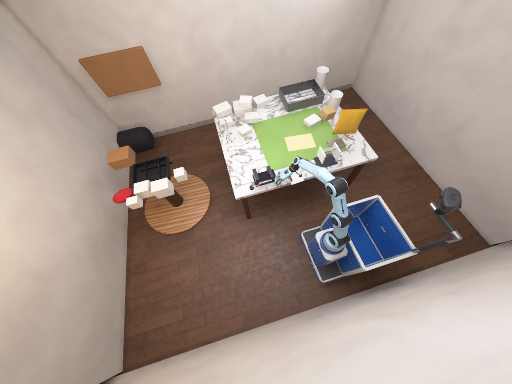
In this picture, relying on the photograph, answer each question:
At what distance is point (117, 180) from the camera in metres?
2.628

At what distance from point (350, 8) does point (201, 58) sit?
2.040m

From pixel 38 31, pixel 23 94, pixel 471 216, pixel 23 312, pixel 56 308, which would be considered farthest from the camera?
pixel 471 216

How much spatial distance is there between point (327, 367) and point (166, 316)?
2007mm

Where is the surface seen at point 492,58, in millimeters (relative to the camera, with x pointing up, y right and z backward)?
(1217, 2157, -1757)

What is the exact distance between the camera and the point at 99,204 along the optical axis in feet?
7.135

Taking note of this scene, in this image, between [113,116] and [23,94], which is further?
[113,116]

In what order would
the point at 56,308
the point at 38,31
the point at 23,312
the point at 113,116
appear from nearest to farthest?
the point at 23,312 < the point at 56,308 < the point at 38,31 < the point at 113,116

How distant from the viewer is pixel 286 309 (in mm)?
2009

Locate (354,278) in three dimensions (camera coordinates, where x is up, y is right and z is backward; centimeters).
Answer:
(-94.5, 107.6, -210.5)

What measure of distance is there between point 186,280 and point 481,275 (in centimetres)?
241.5

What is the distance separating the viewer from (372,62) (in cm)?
301.4

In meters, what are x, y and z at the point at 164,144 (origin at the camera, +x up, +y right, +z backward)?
(0.792, -1.525, -3.212)

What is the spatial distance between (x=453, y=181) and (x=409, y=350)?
2.744 metres

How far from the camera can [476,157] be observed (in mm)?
2074

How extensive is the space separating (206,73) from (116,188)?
6.505 feet

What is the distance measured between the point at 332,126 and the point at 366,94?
5.900 feet

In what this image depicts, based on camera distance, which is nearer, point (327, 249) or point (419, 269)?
point (327, 249)

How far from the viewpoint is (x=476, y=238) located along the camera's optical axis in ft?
7.279

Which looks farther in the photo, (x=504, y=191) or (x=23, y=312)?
(x=504, y=191)

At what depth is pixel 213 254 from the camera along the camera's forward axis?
2.319 m

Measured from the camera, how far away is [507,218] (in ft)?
6.450

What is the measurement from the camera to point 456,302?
806mm
